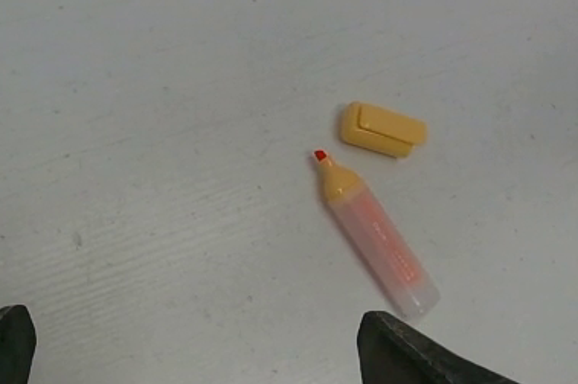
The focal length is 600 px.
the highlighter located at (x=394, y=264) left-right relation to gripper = Right.
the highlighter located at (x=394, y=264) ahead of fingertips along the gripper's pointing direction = 0.116 m.
